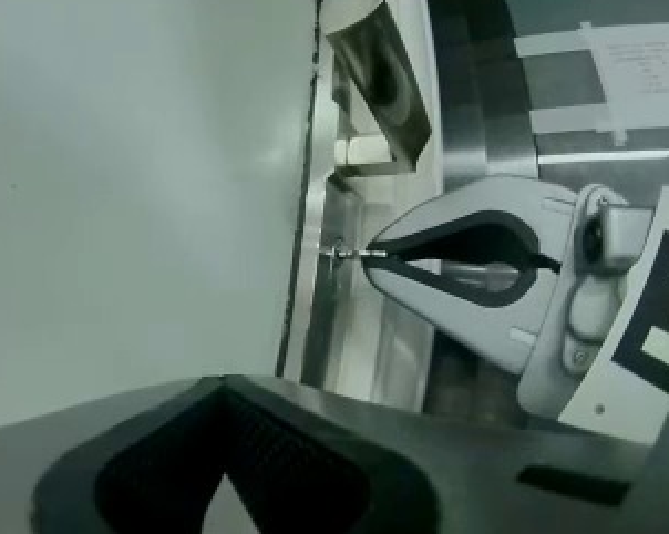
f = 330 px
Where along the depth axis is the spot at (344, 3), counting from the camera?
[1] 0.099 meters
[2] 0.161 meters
[1]
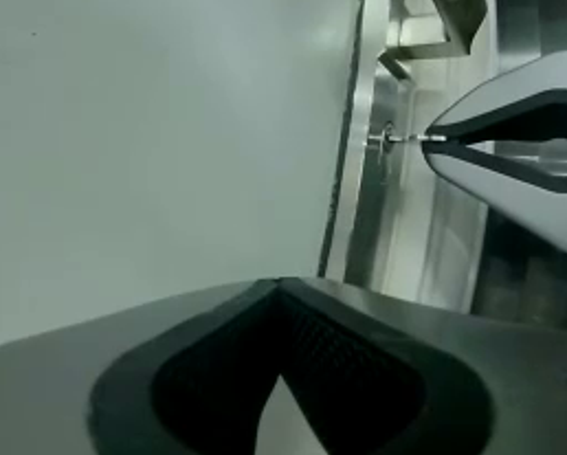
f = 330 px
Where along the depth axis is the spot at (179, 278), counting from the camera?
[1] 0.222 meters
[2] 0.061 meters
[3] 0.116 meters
[3]
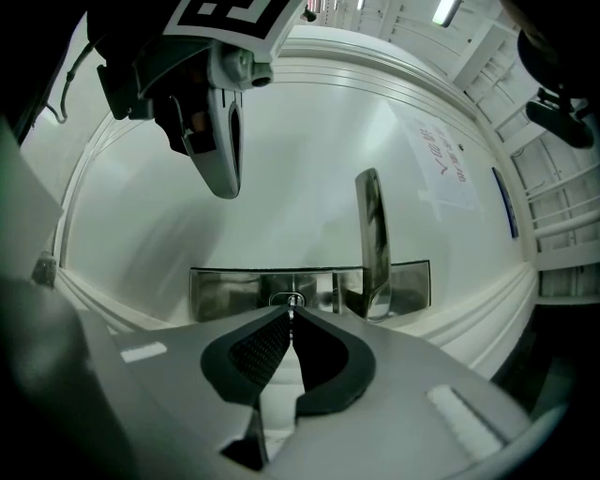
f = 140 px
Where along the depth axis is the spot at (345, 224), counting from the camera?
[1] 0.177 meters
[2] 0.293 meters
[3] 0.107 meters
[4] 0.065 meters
[1]
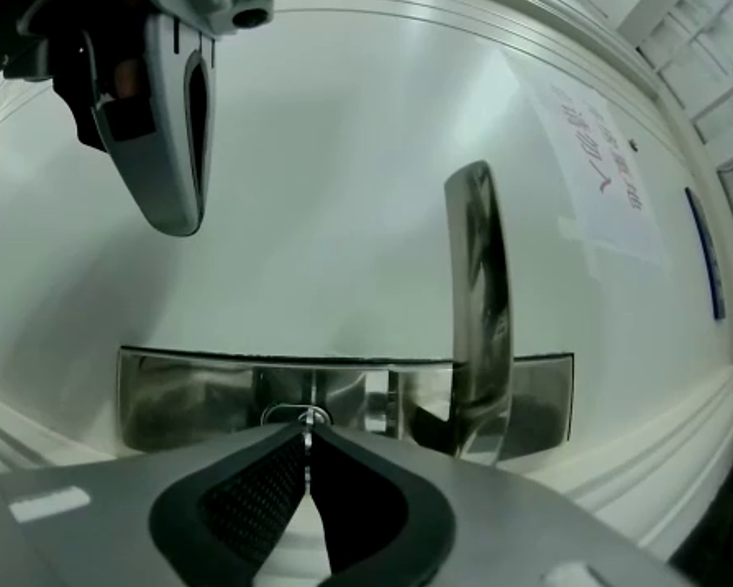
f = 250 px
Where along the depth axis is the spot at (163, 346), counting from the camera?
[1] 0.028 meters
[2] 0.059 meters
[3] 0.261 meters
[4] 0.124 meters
[4]
